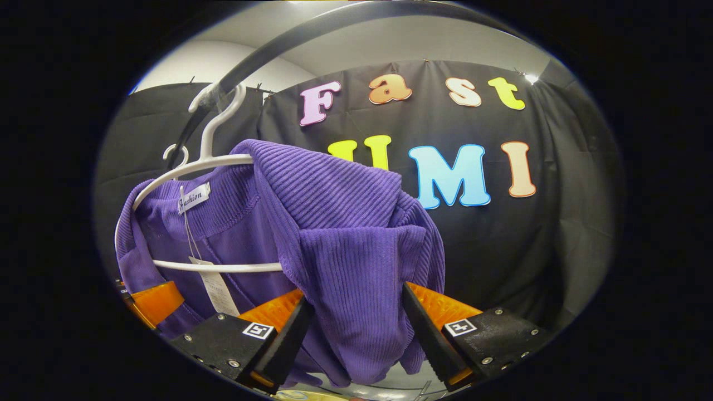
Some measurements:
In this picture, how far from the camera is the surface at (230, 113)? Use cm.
Roughly 8.5 cm from the viewpoint.
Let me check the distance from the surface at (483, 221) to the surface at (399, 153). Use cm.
About 45.4 cm.
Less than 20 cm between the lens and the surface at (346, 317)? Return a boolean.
true
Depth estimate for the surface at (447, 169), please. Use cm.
Maybe 60.5 cm.
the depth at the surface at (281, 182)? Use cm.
9.4 cm from the camera.
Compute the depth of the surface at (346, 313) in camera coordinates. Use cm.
About 10.2 cm from the camera.
